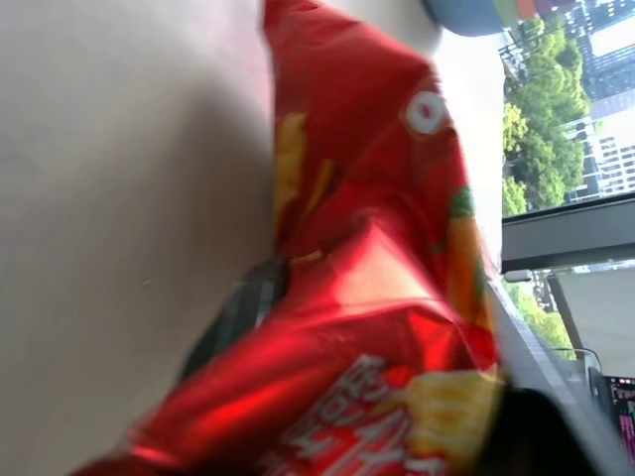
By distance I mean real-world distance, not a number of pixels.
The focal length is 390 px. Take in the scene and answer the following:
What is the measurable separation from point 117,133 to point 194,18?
0.170 feet

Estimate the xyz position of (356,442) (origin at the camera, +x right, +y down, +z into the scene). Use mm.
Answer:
(7, 30, 58)

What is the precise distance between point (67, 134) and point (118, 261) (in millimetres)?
31

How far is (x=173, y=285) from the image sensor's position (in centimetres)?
9.9

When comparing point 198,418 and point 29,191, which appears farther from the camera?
point 29,191

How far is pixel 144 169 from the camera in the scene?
0.100 metres

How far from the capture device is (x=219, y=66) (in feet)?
0.413

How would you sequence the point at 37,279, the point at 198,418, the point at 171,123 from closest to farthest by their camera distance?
the point at 198,418, the point at 37,279, the point at 171,123

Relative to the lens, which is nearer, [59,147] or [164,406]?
[164,406]

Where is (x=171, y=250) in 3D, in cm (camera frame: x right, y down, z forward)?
(-3.7, 0.3, 10.1)

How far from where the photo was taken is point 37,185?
0.082 metres

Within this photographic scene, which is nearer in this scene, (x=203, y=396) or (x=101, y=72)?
(x=203, y=396)

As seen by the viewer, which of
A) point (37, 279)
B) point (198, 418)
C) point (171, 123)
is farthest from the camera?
point (171, 123)

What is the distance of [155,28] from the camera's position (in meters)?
0.111

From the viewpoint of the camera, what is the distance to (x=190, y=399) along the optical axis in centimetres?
5.8

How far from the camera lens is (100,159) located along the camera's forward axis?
0.092 m

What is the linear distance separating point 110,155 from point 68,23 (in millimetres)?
34

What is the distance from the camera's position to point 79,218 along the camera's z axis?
8.7 centimetres

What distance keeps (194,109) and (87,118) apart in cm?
3.2

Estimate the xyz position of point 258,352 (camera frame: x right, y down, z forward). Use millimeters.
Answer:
(-8, 18, 61)

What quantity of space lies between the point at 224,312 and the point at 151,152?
0.180 ft

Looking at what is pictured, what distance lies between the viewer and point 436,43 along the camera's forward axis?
1.014ft

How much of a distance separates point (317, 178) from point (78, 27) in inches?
2.74
